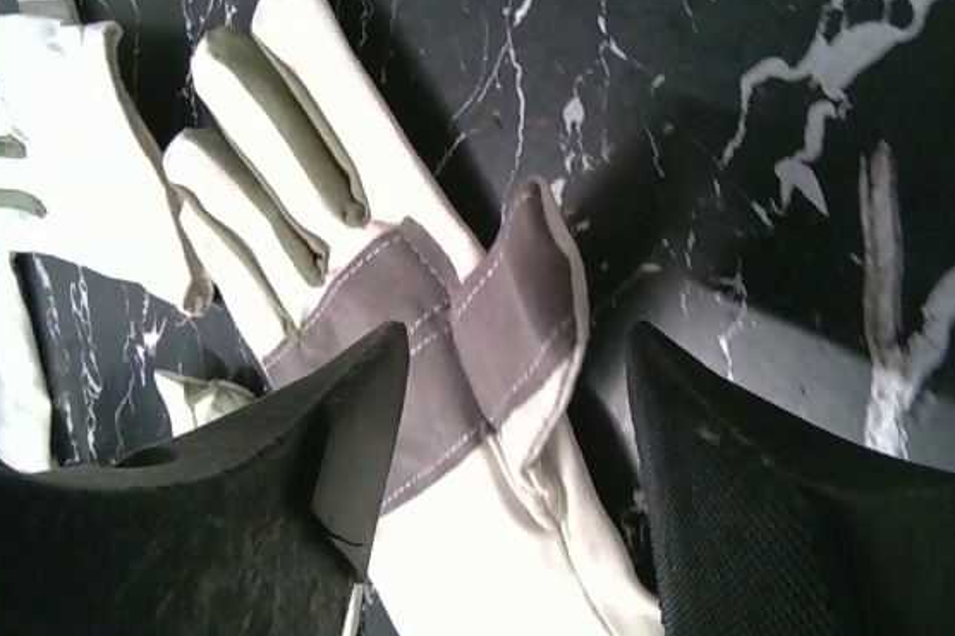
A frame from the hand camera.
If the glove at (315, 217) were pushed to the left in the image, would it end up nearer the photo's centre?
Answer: No.
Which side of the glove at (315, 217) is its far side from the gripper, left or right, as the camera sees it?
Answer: Left.
